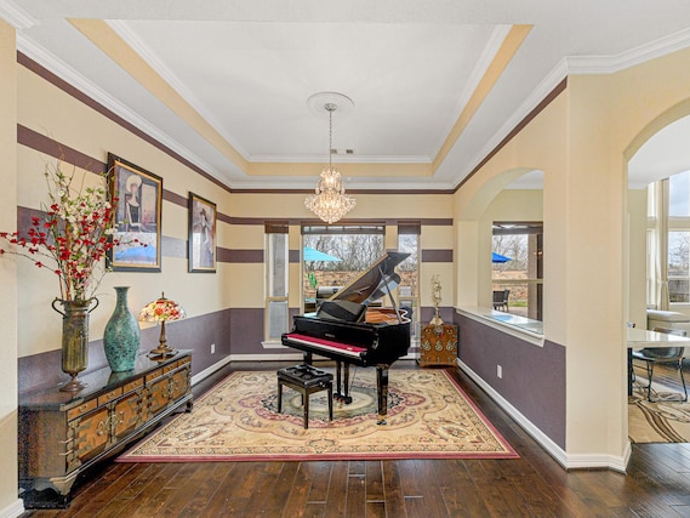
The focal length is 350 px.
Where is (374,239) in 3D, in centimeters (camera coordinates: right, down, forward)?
(79, -52, 941)

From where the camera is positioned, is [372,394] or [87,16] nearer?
[87,16]

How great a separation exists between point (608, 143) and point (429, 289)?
12.0 feet

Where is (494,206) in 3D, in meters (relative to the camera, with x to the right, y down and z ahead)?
(2.75, -0.96, 6.41)

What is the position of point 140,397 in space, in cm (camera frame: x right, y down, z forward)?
(-169, 114, 289)

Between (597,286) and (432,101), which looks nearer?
(597,286)

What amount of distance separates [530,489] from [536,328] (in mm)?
1563

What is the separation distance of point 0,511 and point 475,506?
2.88 meters

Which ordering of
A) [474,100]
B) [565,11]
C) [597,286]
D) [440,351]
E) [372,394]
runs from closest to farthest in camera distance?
[565,11], [597,286], [474,100], [372,394], [440,351]

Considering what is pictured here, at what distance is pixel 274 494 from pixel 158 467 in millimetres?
1026

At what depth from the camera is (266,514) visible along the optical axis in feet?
7.23

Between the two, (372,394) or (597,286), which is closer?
(597,286)

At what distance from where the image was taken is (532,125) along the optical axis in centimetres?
325

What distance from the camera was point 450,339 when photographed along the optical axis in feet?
18.1

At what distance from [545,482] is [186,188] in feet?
15.8

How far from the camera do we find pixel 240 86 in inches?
135

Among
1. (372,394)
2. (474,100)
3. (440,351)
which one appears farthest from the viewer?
(440,351)

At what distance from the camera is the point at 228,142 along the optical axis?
15.6ft

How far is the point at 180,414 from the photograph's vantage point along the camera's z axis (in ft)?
12.1

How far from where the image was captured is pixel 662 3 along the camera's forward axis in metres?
2.02

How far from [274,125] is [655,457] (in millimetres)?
4944

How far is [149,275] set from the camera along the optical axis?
3772 millimetres

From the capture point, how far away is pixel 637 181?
18.2 ft
